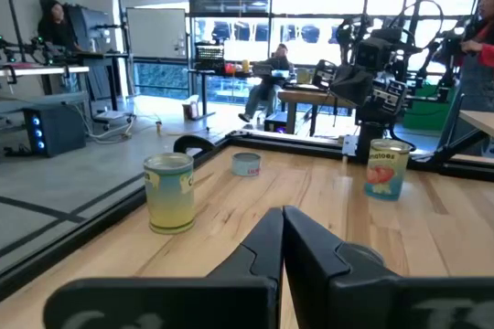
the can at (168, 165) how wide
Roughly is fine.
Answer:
0.06 metres, roughly.
